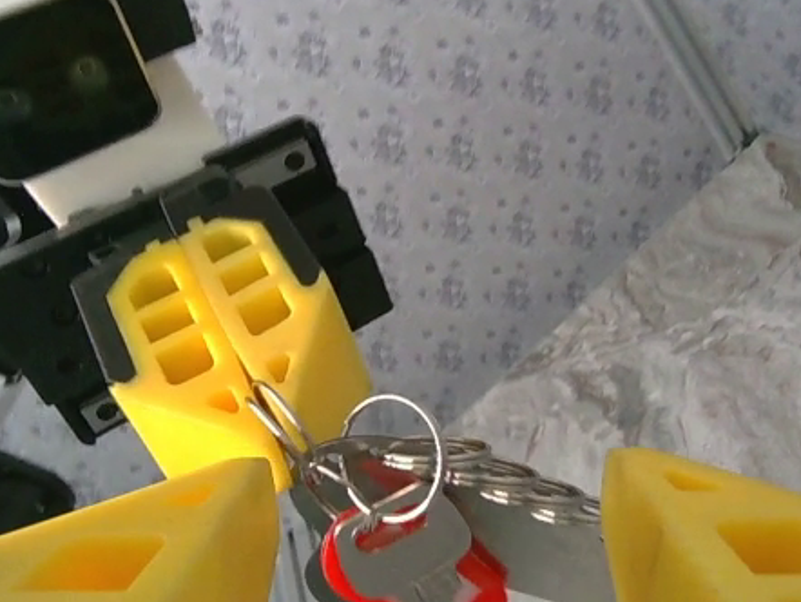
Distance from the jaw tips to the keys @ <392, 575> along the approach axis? about 0.020 metres
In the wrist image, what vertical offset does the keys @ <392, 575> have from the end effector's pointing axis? down: 0.044 metres
